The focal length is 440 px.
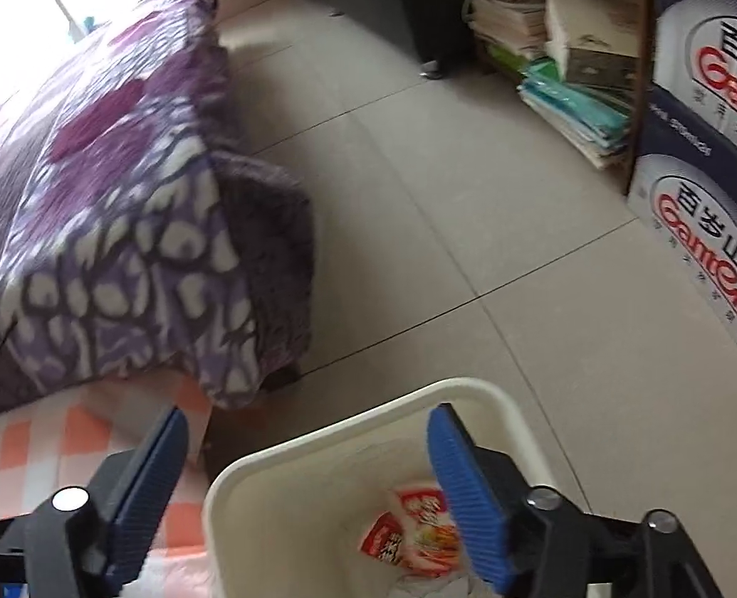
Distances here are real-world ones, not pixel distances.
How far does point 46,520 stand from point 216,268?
1.074 feet

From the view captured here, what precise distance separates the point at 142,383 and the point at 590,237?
65.0 centimetres

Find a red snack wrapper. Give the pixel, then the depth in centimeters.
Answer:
(409, 529), 40.4 centimeters

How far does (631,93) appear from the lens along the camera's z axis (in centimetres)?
54.4

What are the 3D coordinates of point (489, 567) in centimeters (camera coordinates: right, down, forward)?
(2.5, 5.1, 7.1)

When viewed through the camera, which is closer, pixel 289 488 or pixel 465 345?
pixel 289 488

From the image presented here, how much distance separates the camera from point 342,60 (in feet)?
3.720

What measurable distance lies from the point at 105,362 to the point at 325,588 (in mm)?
323

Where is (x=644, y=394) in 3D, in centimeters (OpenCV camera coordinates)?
(36.1, 12.0, 47.6)

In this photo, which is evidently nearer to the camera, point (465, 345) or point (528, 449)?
point (528, 449)

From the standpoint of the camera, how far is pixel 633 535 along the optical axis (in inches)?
2.74

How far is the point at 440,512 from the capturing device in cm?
39.4

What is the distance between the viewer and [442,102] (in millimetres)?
898

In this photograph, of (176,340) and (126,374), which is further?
(126,374)

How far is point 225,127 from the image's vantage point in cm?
46.8

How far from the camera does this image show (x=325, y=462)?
30.0 cm

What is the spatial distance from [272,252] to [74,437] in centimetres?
26.9

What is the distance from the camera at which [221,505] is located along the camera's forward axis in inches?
10.67
